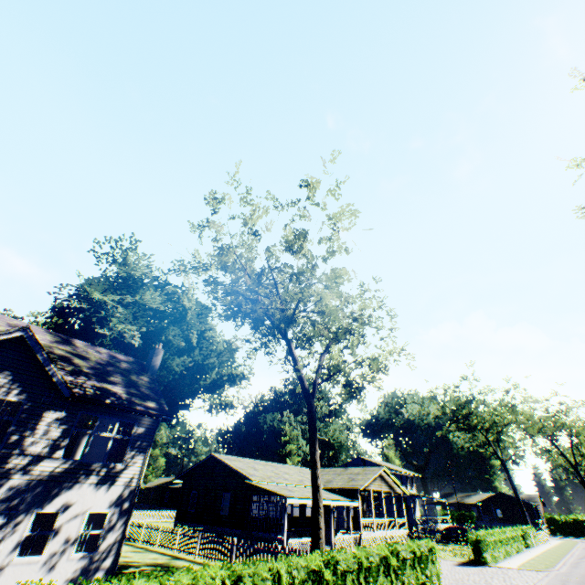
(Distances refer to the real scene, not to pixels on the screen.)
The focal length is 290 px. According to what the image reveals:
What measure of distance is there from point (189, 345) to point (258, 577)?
47.8 metres

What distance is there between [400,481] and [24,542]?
54.2 metres

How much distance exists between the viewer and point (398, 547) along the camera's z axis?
12.8 m

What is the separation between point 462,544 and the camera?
1212 inches

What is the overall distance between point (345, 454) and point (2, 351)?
220ft

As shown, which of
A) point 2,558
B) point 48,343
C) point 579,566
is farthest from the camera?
point 579,566

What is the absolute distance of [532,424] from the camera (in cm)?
6625

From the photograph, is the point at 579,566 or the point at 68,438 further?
the point at 579,566

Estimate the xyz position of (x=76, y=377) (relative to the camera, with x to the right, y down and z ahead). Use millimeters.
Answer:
(-11334, 4481, 15336)

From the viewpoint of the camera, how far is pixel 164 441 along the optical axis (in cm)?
7706

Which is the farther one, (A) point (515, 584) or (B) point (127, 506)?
(A) point (515, 584)

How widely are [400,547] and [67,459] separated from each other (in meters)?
15.4

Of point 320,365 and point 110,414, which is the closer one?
point 110,414

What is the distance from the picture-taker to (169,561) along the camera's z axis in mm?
17297

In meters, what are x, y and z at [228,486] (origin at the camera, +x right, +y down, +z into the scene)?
(-5.85, 17.62, 26.53)

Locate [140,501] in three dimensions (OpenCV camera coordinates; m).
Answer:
(-35.61, 48.87, 68.44)

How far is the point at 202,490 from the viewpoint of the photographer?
1119 inches

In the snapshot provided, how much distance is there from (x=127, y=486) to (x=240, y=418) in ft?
187

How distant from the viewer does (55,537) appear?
12047 mm

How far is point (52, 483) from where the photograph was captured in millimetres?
12539

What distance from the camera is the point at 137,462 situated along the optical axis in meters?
15.2

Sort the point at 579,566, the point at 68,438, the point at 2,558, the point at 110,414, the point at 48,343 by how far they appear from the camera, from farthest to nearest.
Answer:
1. the point at 579,566
2. the point at 48,343
3. the point at 110,414
4. the point at 68,438
5. the point at 2,558

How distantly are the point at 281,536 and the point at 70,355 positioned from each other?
1901 centimetres
